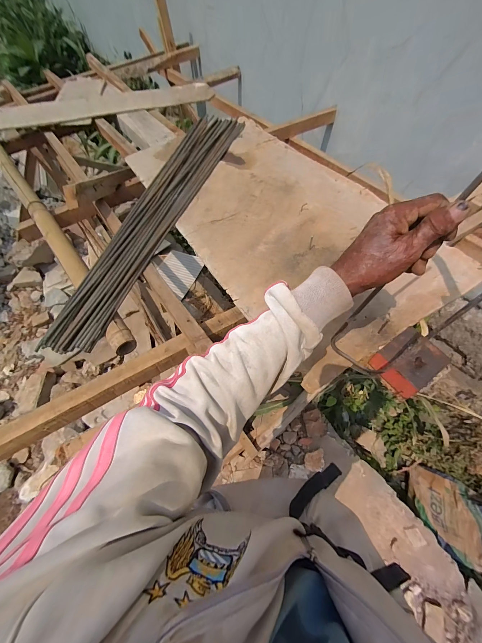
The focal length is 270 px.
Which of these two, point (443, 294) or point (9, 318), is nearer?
point (443, 294)

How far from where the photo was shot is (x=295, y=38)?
4.052 feet

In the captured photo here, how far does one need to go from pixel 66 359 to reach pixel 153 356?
46.50 inches

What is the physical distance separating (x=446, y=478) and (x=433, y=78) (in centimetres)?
194.3

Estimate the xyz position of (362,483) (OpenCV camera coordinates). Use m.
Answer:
(0.557, 0.744, 1.226)

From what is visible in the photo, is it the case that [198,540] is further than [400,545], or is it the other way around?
[400,545]

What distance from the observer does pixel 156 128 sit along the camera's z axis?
1.071 metres

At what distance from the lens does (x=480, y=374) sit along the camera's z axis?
1.266 meters

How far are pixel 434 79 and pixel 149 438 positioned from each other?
138.7 centimetres

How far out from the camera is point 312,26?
114.9 cm

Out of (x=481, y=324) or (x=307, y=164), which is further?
(x=481, y=324)

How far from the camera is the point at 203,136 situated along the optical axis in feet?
3.068

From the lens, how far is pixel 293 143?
47.13 inches

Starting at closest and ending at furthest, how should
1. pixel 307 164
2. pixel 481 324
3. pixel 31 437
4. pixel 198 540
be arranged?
pixel 198 540, pixel 31 437, pixel 307 164, pixel 481 324

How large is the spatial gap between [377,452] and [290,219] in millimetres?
1633

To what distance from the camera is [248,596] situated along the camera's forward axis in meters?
0.146

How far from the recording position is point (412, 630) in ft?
0.669

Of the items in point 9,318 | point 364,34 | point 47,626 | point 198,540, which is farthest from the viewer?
point 9,318

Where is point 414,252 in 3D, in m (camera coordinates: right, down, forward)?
(0.172, -0.068, 0.263)

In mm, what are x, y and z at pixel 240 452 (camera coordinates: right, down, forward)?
(-3, 625, 1278)

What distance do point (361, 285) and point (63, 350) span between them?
570 millimetres

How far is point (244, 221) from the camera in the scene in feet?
2.331

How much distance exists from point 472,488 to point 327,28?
238.9 cm
